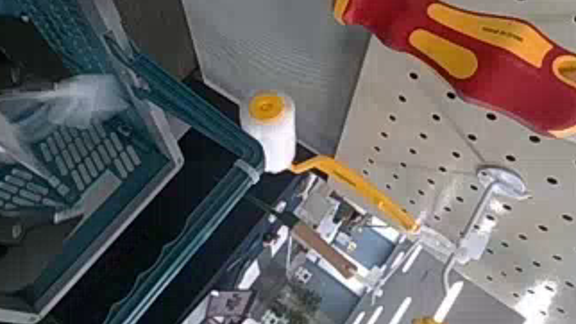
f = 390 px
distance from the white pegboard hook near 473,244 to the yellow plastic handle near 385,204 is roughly 2.6 inches
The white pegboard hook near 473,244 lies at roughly 10.9 inches from the camera.
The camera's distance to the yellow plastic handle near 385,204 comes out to 11.9 inches.
